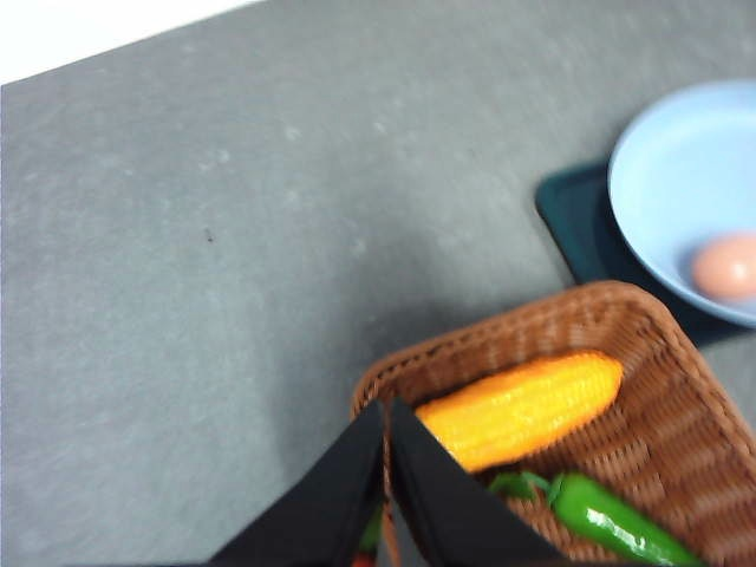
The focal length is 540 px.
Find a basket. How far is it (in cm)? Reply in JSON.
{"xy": [673, 448], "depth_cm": 31.8}
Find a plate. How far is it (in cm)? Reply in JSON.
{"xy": [683, 160], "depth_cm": 43.8}
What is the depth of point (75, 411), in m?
0.404
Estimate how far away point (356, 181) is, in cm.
47.6
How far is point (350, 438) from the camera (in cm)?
10.5
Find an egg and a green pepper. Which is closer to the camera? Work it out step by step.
Egg: at (723, 268), depth ≈ 35.5 cm
Green pepper: at (592, 513), depth ≈ 29.2 cm
Compare the depths: 29.2 < 35.5
Answer: green pepper
